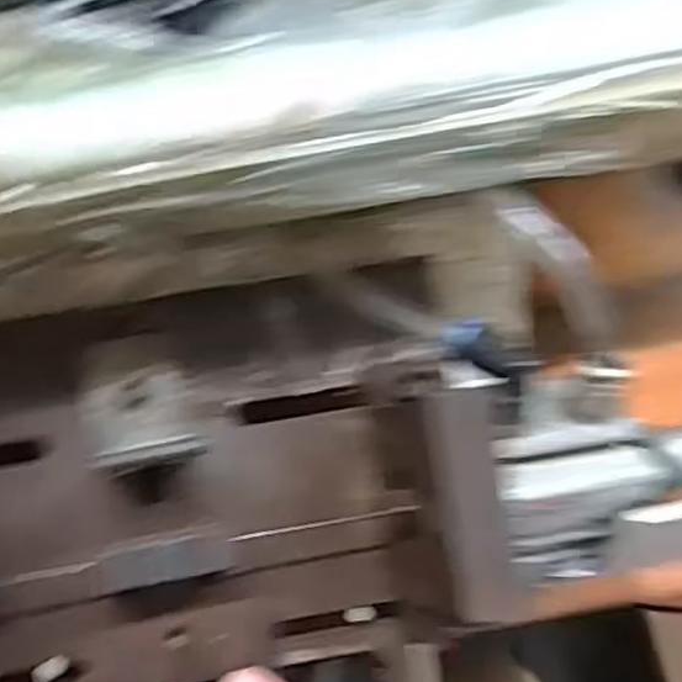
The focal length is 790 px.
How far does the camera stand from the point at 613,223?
1.489 feet

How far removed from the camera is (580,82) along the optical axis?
25.6cm

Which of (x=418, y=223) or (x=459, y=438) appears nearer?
(x=459, y=438)

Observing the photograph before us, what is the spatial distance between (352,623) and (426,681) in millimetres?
218

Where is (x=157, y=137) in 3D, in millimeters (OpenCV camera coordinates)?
(-52, -54, 225)

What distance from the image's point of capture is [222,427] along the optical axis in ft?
0.974

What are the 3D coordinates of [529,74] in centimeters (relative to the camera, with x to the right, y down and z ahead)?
(4.9, -7.0, 24.9)

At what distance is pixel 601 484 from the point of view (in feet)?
0.868

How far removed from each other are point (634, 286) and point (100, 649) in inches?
12.68

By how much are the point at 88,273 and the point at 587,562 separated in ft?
0.705

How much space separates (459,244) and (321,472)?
0.106 metres

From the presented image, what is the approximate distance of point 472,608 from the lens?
239mm

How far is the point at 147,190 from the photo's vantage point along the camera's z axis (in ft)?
0.751

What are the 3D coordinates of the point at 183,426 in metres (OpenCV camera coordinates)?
(-0.059, 0.032, 0.288)

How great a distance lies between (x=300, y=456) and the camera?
30.5cm

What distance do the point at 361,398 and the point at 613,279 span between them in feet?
0.629

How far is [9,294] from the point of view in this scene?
0.302 m

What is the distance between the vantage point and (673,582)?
35.5cm

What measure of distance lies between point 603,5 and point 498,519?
5.71 inches
